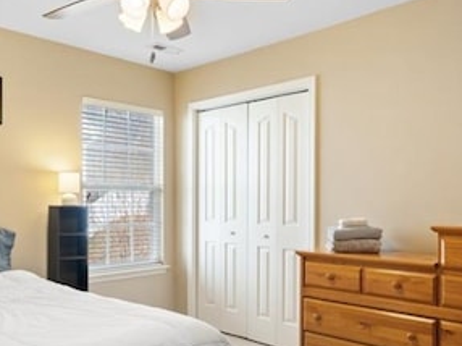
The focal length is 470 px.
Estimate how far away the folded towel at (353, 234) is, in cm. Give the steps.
Opposite edges: (330, 233), (383, 231)
Real size ≈ 33.3 cm
Apparent size = sqrt((383 - 330)^2 + (233 - 231)^2) = 53 px
Depth = focal length * real size / apparent size = 470 * 33.3 / 53 = 295.3 cm
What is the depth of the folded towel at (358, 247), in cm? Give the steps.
Opposite edges: (329, 246), (381, 246)
Real size ≈ 32.5 cm
Apparent size = 381 - 329 = 52 px
Depth = focal length * real size / apparent size = 470 * 32.5 / 52 = 293.8 cm
